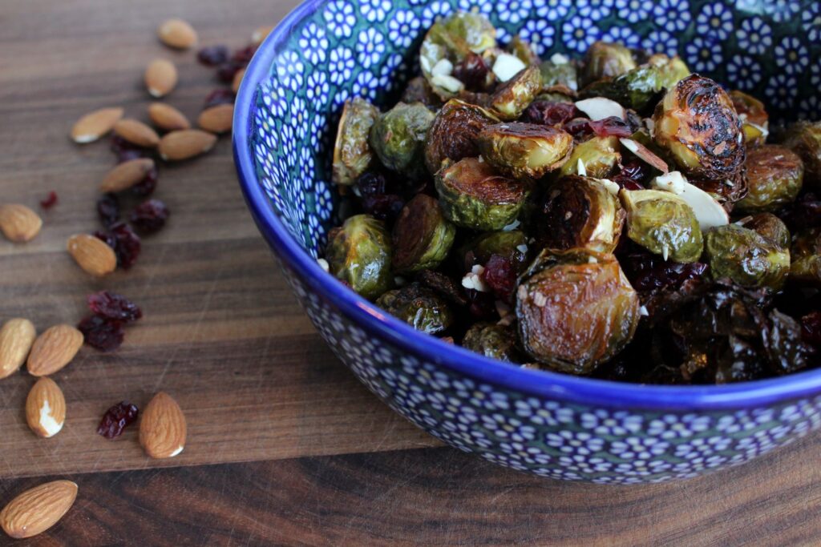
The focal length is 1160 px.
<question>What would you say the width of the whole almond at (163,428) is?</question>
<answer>~1.4 cm</answer>
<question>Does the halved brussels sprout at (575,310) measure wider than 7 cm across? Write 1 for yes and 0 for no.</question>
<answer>0</answer>
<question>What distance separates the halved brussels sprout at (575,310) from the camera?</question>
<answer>~29.4 cm</answer>
